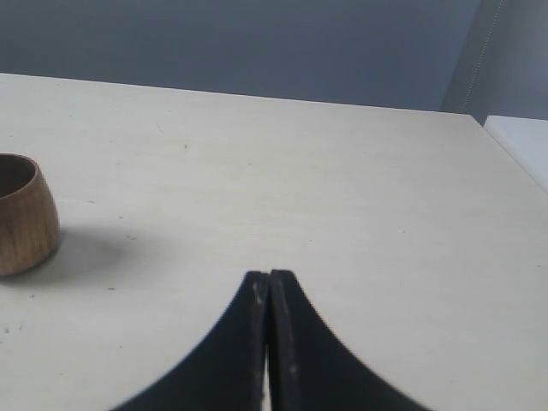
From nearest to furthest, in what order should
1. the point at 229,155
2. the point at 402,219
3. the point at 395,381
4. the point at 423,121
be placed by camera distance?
the point at 395,381 → the point at 402,219 → the point at 229,155 → the point at 423,121

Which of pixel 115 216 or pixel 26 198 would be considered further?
pixel 115 216

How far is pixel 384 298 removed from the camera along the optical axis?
13.77 inches

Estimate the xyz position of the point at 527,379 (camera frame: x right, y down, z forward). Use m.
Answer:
(0.181, 0.136, 0.302)

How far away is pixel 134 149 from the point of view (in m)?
0.502

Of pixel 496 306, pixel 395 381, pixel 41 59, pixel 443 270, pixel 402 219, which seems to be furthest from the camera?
pixel 41 59

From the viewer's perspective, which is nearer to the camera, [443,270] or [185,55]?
[443,270]

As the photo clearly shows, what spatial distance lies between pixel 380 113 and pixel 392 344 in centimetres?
42.9

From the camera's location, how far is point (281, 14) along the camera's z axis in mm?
839

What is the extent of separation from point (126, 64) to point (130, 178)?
519 mm

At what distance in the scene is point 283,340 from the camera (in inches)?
3.21

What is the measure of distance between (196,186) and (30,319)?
0.200 m

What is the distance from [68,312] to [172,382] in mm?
284

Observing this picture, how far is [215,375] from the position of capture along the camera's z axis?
6.8 cm

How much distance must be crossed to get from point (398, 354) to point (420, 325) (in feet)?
0.121

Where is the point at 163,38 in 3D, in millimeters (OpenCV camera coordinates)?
(-220, -301, 856)

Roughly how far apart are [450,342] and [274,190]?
224 millimetres

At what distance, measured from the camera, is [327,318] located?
0.327m

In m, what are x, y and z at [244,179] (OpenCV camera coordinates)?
(-0.032, -0.010, 0.475)

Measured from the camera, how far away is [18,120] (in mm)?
532

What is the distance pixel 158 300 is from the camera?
1.069 ft

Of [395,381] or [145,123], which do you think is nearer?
[395,381]

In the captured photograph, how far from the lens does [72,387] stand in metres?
0.265
